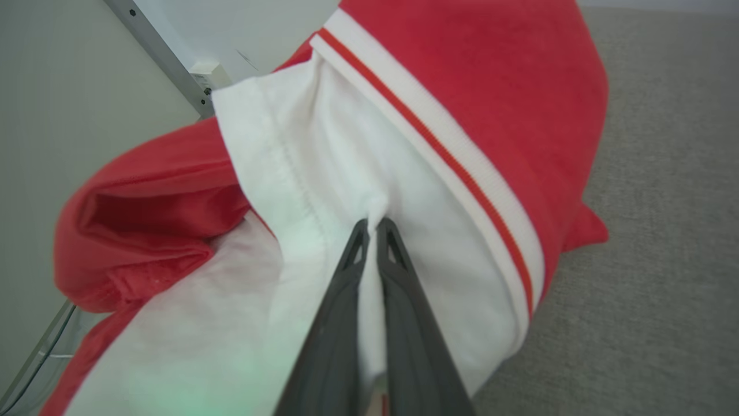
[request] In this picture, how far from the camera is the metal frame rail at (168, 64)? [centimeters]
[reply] The metal frame rail at (168, 64) sits about 60.5 centimeters away.
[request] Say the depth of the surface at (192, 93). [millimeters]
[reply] About 667 millimeters from the camera.
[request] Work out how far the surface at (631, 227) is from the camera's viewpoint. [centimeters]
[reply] About 10.0 centimeters.
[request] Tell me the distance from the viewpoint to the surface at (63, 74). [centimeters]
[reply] 45.5 centimeters, roughly.
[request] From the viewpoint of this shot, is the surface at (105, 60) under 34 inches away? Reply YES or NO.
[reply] YES
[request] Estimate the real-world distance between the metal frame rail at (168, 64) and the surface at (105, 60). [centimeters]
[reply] Around 11.9 centimeters, point to point.
